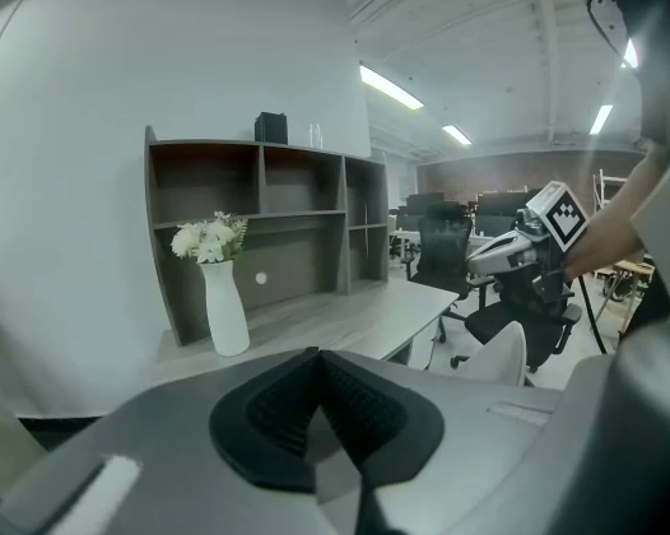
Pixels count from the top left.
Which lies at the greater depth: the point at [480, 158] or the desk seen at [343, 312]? Of the point at [480, 158] and the desk seen at [343, 312], the one farther from the camera is the point at [480, 158].
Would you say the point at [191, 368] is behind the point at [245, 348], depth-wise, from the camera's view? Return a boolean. false
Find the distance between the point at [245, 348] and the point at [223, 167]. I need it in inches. The distance of the point at [245, 348] from the point at [223, 167] is about 22.9 inches.
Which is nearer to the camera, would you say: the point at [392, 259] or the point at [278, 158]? Between the point at [392, 259] and the point at [278, 158], the lens is nearest to the point at [278, 158].
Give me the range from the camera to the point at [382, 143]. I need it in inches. The point at [382, 143] lies at roughly 151.0 inches from the camera.
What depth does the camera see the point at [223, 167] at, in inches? Looking through the camera, the point at [223, 167] is about 21.1 inches away.
